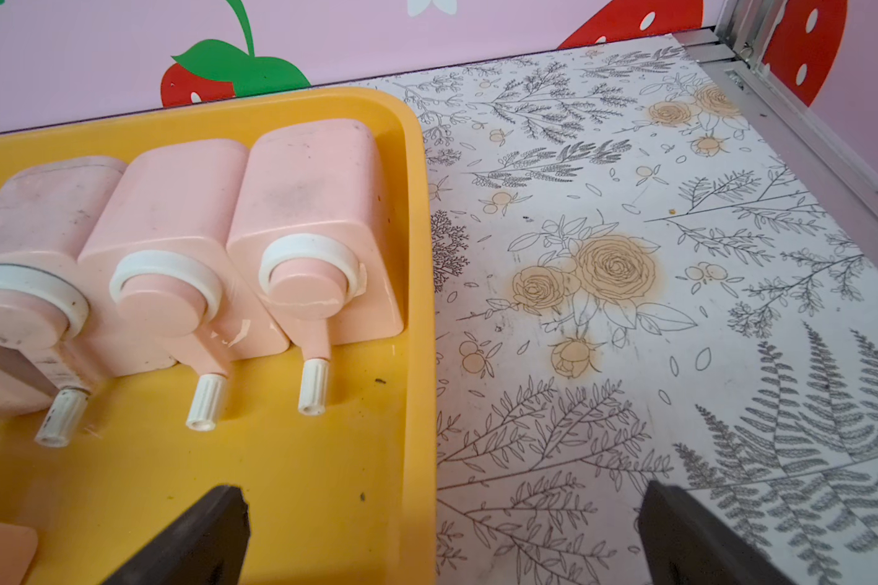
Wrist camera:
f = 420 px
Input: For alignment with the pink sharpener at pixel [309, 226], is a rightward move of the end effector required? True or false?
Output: false
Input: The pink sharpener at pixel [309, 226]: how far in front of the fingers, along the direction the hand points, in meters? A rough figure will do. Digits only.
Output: 0.07
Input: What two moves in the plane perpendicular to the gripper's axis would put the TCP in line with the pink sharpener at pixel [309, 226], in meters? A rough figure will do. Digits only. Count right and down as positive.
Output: (-0.05, -0.04)
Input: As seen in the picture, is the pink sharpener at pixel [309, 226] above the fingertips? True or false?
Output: true
